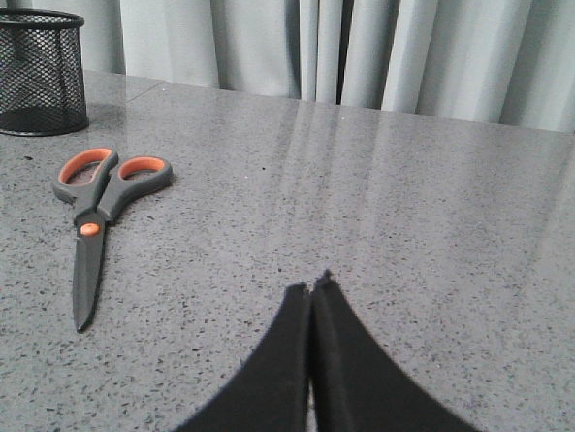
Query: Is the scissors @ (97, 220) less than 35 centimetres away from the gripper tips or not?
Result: yes
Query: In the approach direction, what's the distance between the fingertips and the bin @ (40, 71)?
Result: around 32.6 centimetres
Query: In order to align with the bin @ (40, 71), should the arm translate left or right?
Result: left
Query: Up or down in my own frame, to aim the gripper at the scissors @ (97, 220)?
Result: down
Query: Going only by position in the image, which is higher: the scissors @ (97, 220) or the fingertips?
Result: the scissors @ (97, 220)
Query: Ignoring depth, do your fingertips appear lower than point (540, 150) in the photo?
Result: yes
